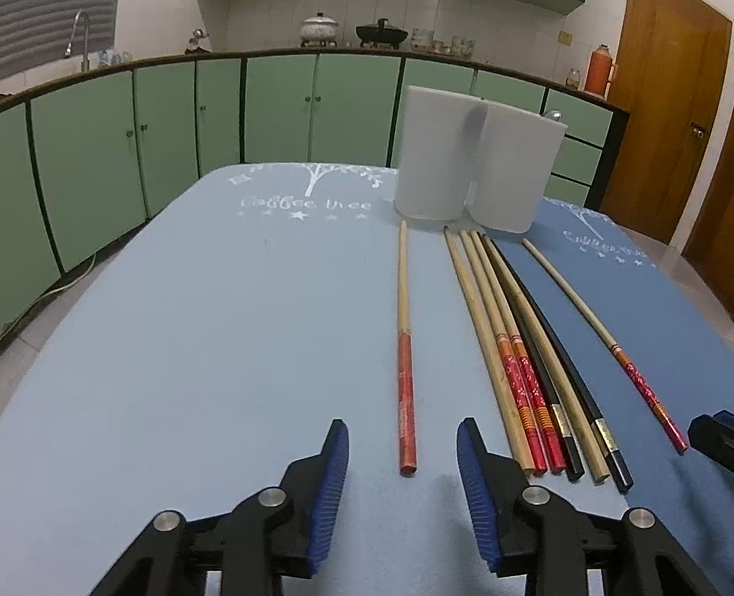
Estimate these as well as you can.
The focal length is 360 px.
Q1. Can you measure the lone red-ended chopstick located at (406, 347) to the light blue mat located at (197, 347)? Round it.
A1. ~4 in

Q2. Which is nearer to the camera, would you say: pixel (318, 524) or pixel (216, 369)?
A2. pixel (318, 524)

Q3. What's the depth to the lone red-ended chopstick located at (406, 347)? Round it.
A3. ~7 in

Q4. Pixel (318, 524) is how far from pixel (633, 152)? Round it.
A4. ~108 in

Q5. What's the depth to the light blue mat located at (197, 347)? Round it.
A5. ~7 in

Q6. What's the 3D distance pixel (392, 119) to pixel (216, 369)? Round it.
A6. ~74 in

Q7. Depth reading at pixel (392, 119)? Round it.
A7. ~69 in

